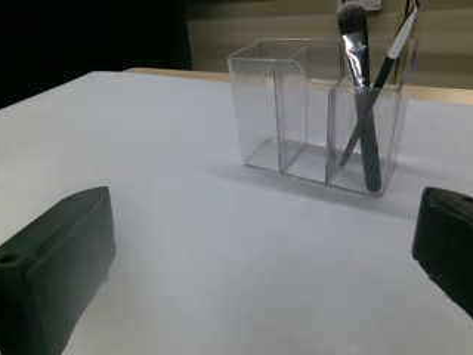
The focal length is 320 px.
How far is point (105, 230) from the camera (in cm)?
8.4
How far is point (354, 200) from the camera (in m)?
0.244
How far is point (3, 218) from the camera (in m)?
0.285
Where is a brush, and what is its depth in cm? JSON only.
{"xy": [349, 24], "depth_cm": 23.9}
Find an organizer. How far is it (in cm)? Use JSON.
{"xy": [296, 96], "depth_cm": 23.3}
